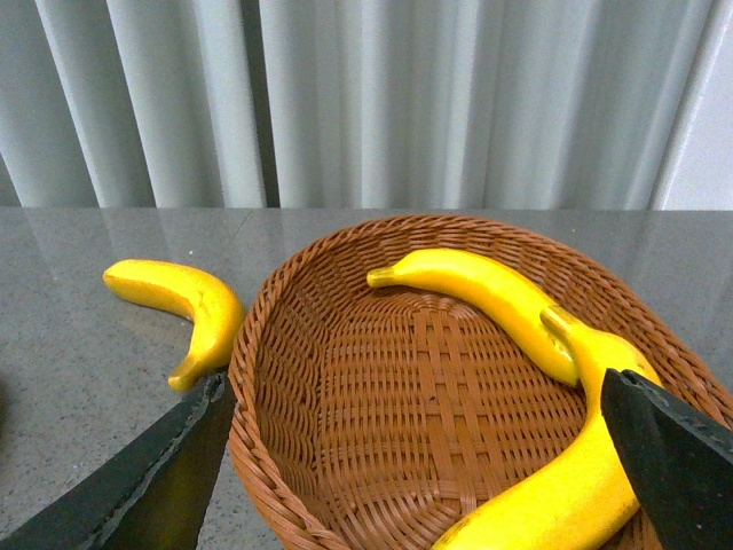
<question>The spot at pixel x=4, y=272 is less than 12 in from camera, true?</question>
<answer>nope</answer>
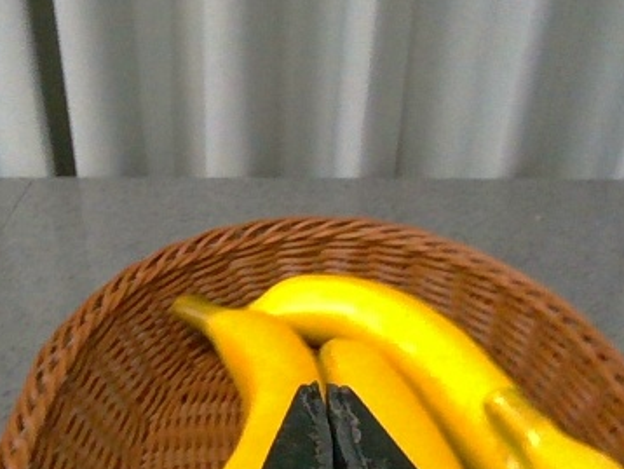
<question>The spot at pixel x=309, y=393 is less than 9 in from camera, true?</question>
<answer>yep</answer>
